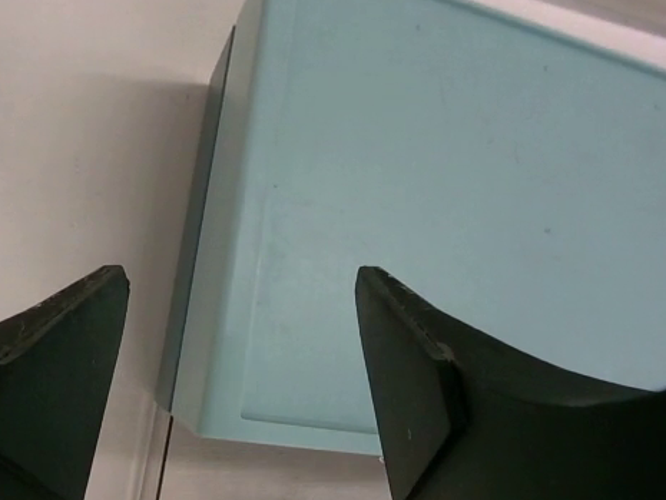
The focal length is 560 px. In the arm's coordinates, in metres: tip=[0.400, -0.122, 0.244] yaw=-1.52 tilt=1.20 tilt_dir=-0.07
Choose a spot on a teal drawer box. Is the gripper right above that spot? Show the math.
Teal drawer box: pixel (400, 126)
Spot straight below the gripper: (157, 341)
Gap right in the image ≈ 0.094 m
Gap up in the image ≈ 0.092 m
Image right, in the arm's axes = (cos(yaw), sin(yaw)) = (cos(-1.52), sin(-1.52)) = (0.051, -0.999)
Image up, in the arm's axes = (-sin(yaw), cos(yaw)) = (0.999, 0.051)
Move = gap right × image right + gap up × image up = 0.094 × (0.051, -0.999) + 0.092 × (0.999, 0.051) = (0.097, -0.089) m
New position = tip + move = (0.400, -0.122) + (0.097, -0.089) = (0.497, -0.211) m
Length of the move = √(0.097² + (-0.089)²) = 0.132 m
Lined up (within 0.02 m)? 0.132 ≥ 0.02, so no
